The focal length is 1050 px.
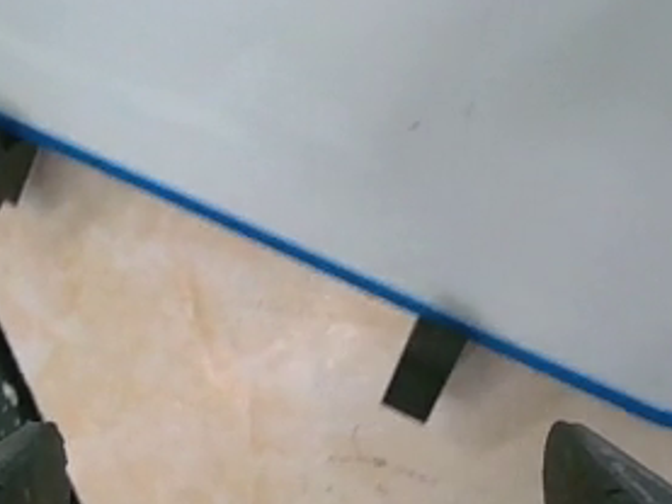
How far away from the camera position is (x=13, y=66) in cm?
28.8

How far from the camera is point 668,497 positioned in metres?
0.111

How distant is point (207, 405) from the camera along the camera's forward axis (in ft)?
1.035

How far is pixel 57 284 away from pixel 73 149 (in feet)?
0.174

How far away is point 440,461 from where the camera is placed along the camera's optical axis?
0.293 m

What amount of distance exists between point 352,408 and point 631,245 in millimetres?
111

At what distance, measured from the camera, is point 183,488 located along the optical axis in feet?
1.041

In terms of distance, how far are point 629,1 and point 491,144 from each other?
0.047 meters

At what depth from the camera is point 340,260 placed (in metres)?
0.270

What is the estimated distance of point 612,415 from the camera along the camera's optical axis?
279 millimetres

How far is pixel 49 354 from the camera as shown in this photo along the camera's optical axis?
33.3 centimetres

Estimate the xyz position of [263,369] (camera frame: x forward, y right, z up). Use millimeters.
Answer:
(310, -22, -35)

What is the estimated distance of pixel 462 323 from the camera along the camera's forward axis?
262mm

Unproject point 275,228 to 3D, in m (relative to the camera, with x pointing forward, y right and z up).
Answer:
(0.277, -0.016, 0.006)

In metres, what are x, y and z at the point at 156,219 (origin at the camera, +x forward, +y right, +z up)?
(0.322, -0.055, 0.010)

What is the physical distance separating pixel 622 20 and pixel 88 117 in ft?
0.509
